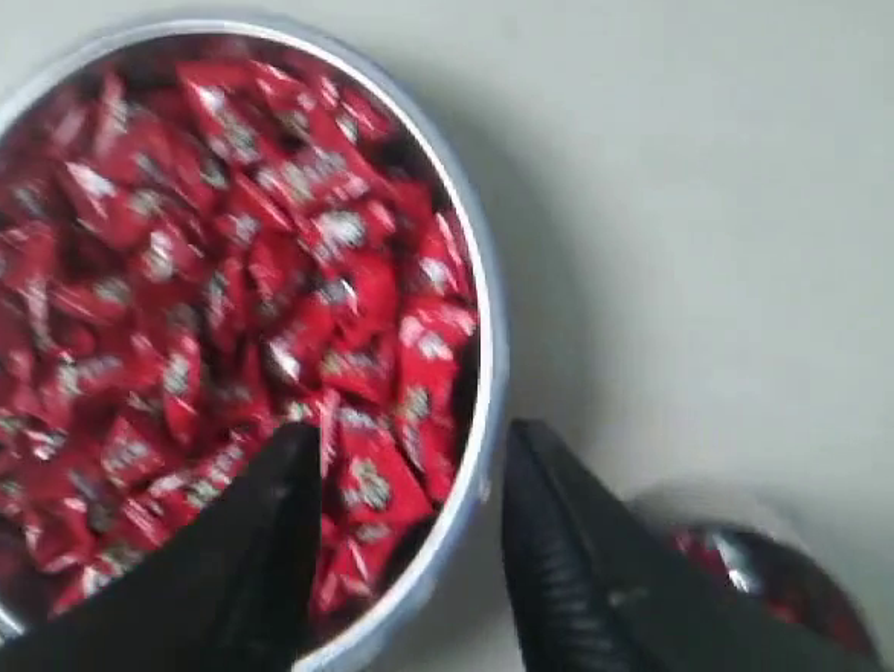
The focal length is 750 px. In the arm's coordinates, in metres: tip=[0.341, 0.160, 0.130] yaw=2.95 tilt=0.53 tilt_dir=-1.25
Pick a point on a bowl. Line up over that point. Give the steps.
Bowl: pixel (8, 594)
Spot straight below the gripper: (523, 407)
Error right in the image ≈ -0.178 m
Error up in the image ≈ -0.070 m
Image right, in the arm's axes = (cos(yaw), sin(yaw)) = (cos(2.95), sin(2.95)) = (-0.982, 0.190)
Image up, in the arm's axes = (-sin(yaw), cos(yaw)) = (-0.190, -0.982)
Move = error right × image right + error up × image up = -0.178 × (-0.982, 0.190) + (-0.070) × (-0.190, -0.982) = (0.188, 0.035) m
New position = tip + move = (0.341, 0.160) + (0.188, 0.035) = (0.529, 0.195) m
Distance to move = √(0.188² + 0.035²) = 0.191 m
Lined up before moving (within 0.02 m)? 0.191 ≥ 0.02, so no
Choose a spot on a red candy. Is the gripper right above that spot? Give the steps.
Red candy: pixel (200, 263)
Spot straight below the gripper: (523, 407)
Error right in the image ≈ -0.117 m
Error up in the image ≈ 0.050 m
Image right, in the arm's axes = (cos(yaw), sin(yaw)) = (cos(2.95), sin(2.95)) = (-0.982, 0.190)
Image up, in the arm's axes = (-sin(yaw), cos(yaw)) = (-0.190, -0.982)
Move = error right × image right + error up × image up = -0.117 × (-0.982, 0.190) + 0.050 × (-0.190, -0.982) = (0.105, -0.071) m
New position = tip + move = (0.341, 0.160) + (0.105, -0.071) = (0.446, 0.089) m
Distance to move = √(0.105² + (-0.071)²) = 0.127 m
Lined up (within 0.02 m)? 0.127 ≥ 0.02, so no
